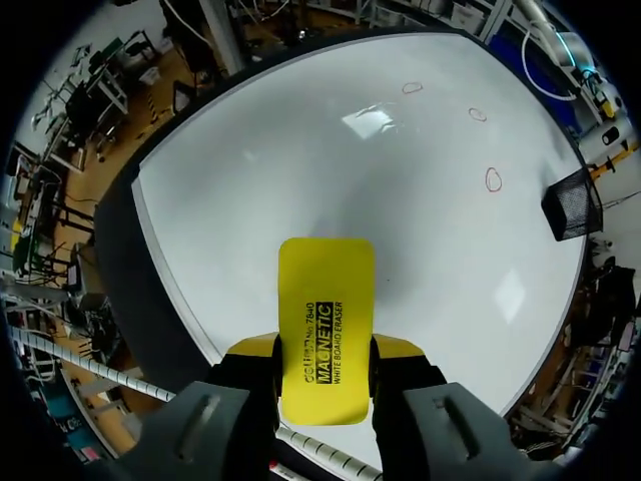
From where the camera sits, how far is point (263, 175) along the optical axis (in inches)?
7.32

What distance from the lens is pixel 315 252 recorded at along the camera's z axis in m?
0.098

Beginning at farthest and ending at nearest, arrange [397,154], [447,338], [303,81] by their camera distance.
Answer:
[303,81], [397,154], [447,338]

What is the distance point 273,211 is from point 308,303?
0.110 metres

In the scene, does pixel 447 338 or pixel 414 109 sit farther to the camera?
pixel 414 109

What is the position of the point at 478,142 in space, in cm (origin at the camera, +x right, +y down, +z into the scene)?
(19.6, -13.2, 19.5)

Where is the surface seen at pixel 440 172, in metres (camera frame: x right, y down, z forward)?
(0.118, -0.075, 0.186)

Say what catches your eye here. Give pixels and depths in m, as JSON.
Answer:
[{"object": "eraser", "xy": [325, 320], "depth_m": 0.091}]

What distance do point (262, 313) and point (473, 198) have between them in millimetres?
236

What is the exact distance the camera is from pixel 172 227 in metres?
0.179

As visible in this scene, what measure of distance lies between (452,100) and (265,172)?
0.275 m

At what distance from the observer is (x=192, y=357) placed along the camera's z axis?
0.516 feet

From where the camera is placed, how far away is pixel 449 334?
15.9 centimetres

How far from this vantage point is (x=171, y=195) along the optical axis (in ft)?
0.607

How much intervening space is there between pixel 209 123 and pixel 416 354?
0.971 ft

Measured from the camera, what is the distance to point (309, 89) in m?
0.207

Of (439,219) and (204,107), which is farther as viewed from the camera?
(204,107)

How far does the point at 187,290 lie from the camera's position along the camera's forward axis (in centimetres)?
16.8
